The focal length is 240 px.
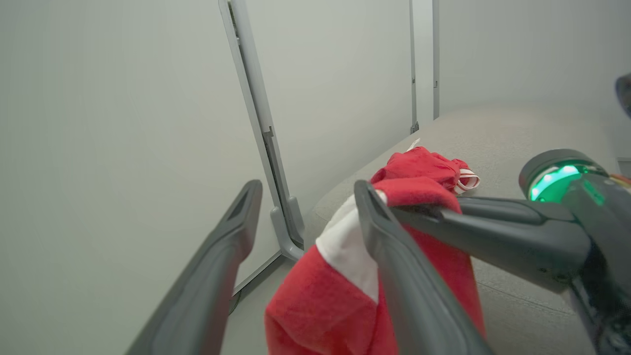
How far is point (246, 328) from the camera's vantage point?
68.2cm

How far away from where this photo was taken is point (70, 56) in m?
0.40

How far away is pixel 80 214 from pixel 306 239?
463mm

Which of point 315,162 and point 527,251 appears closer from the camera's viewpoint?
point 527,251

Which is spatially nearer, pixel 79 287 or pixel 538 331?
pixel 538 331

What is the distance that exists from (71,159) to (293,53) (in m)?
0.62

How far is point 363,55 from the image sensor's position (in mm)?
1027

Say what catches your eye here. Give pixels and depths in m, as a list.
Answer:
- held garment (320,305): 0.097 m

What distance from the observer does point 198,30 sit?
1.815 feet

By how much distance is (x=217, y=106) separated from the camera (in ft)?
2.02

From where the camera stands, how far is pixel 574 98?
0.92 m

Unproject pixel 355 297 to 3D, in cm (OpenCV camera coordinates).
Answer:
(1.7, 5.4, 10.1)

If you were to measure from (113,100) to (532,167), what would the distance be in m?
0.64

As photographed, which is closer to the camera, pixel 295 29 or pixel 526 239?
pixel 526 239

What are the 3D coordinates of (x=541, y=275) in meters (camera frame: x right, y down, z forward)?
(0.087, 0.041, 0.089)

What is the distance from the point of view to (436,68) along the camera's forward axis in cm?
130.4

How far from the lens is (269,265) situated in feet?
2.95

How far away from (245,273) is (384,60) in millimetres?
1098
